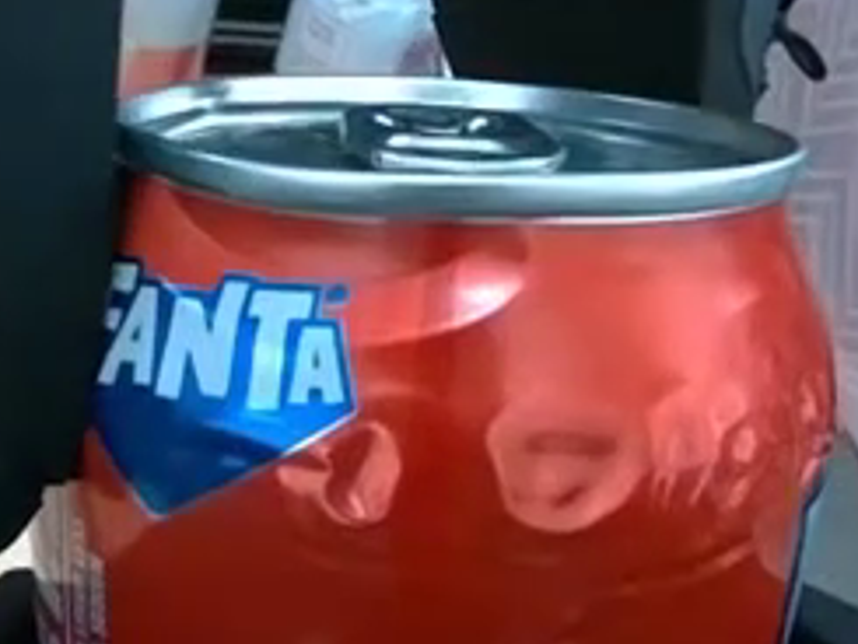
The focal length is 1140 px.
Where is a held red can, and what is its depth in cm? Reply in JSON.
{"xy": [439, 558], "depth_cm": 7.3}
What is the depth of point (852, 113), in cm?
211.3
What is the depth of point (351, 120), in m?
0.09
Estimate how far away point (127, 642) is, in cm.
8.2
